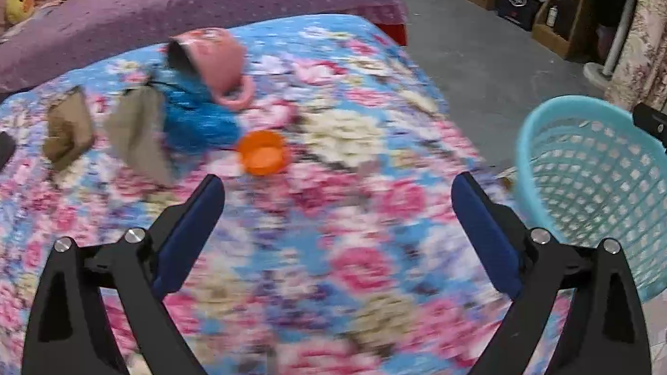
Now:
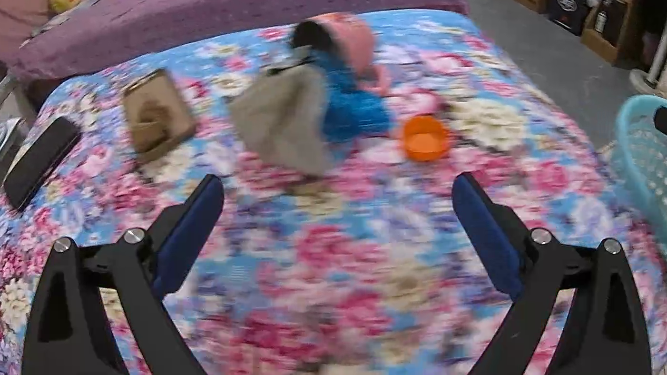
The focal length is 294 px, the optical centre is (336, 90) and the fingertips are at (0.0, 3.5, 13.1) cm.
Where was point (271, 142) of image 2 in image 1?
[130, 155]
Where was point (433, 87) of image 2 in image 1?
[295, 98]
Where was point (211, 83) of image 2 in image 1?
[112, 98]
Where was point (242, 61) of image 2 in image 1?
[138, 77]
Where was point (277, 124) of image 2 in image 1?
[132, 139]
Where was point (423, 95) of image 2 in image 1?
[280, 107]
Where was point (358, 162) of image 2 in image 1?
[202, 174]
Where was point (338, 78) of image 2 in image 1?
[187, 95]
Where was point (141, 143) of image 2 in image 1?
[49, 155]
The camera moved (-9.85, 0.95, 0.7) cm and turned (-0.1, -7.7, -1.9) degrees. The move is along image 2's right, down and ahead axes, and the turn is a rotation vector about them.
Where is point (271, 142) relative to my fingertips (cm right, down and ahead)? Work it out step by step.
In image 1: (130, 155)
Lens distortion: too large to triangulate
Estimated depth ≈ 21.8 cm
Right of the camera = (x - centre x) · depth / focal length = (271 - 336) · 21.8 / 294 = -4.8 cm
Down from the camera = (y - centre y) · depth / focal length = (142 - 90) · 21.8 / 294 = 3.9 cm
Offset = (right, down, depth) - fingertips = (-4.8, 3.9, 21.8) - (0.0, 3.5, 13.1) = (-4.8, 0.4, 8.7) cm
Between the fingers? no
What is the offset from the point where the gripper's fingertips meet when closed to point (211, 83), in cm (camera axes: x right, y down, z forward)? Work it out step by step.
In image 1: (112, 98)
Lens distortion: too large to triangulate
Estimated depth ≈ 32.4 cm
Right of the camera ≈ -14.7 cm
Down from the camera ≈ -0.9 cm
Offset = (right, down, depth) - fingertips = (-14.7, -0.9, 32.4) - (0.0, 3.5, 13.1) = (-14.7, -4.4, 19.3) cm
Between the fingers? no
